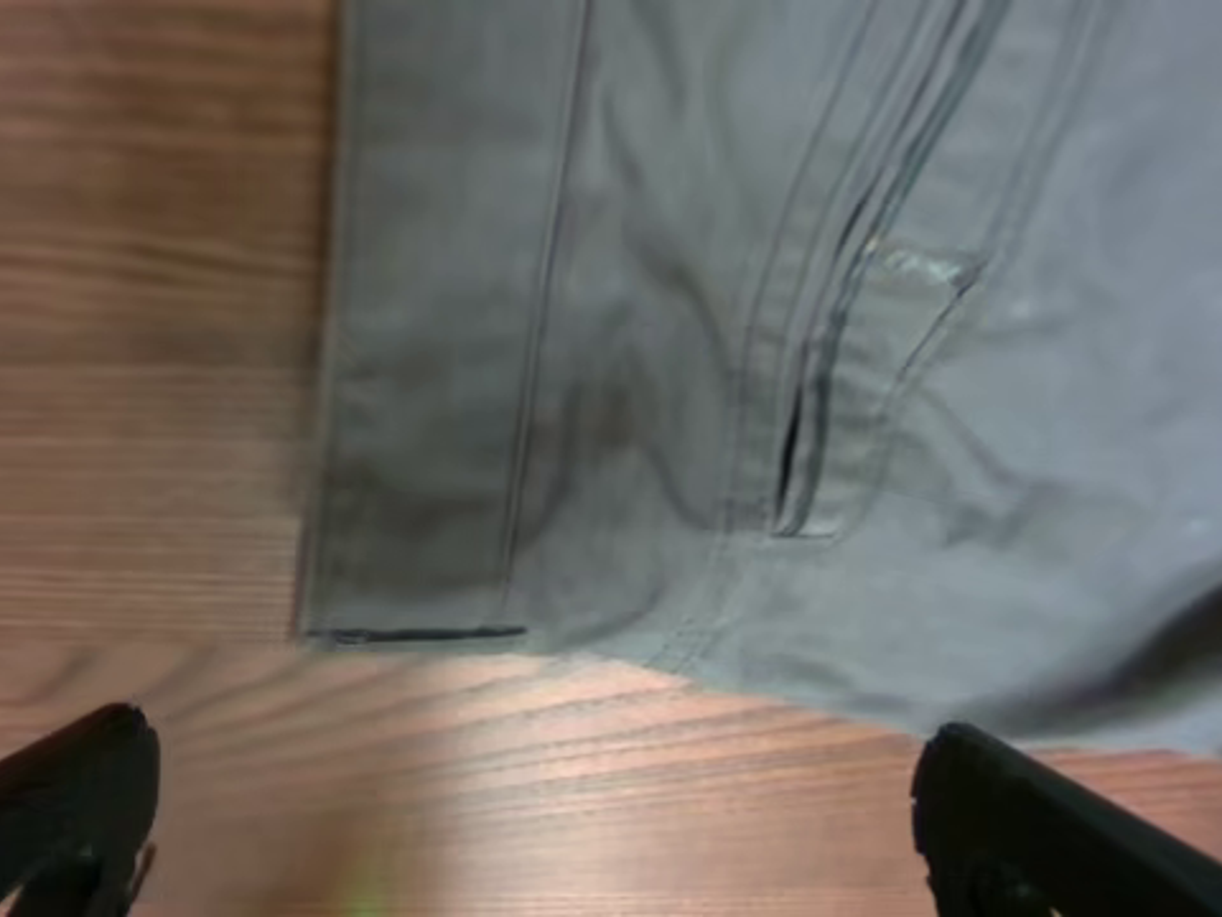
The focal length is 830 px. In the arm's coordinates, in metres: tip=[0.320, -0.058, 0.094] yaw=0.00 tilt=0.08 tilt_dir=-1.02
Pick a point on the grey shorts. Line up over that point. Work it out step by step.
Grey shorts: at (836, 408)
Going straight down, the gripper lands at: (521, 383)
Offset right in the picture ~ 0.072 m
Offset up in the picture ~ -0.007 m
Picture right, in the arm's axes = (cos(yaw), sin(yaw)) = (cos(0.00), sin(0.00)) = (1.000, 0.000)
Picture up, in the arm's axes = (-sin(yaw), cos(yaw)) = (0.000, 1.000)
Move = offset right * picture right + offset up * picture up = 0.072 * (1.000, 0.000) + (-0.007) * (0.000, 1.000) = (0.072, -0.007) m
New position = tip + move = (0.320, -0.058) + (0.072, -0.007) = (0.392, -0.065) m
Distance to move = sqrt(0.072**2 + (-0.007)**2) = 0.072 m
Lined up to begin with (within 0.02 m)? 0.072 >= 0.02, so no
